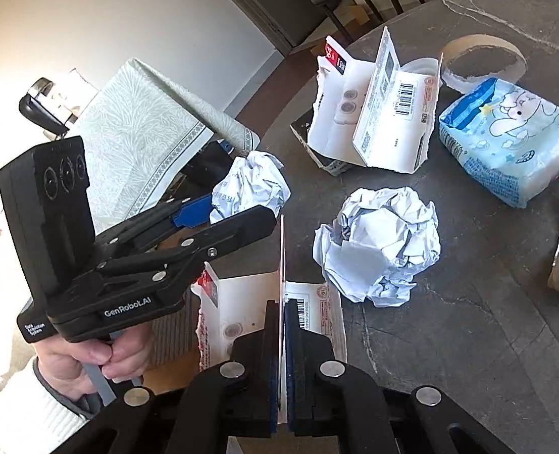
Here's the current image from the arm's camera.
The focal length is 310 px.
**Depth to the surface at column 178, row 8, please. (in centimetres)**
It's roughly 166.5 cm from the lens.

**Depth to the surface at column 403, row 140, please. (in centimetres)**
It's roughly 16.9 cm from the lens.

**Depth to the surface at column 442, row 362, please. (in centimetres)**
It's roughly 10.2 cm from the lens.

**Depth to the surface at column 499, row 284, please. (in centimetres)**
It's roughly 10.2 cm from the lens.

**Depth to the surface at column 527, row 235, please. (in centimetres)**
It's roughly 10.2 cm from the lens.

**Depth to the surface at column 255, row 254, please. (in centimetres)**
It's roughly 21.6 cm from the lens.

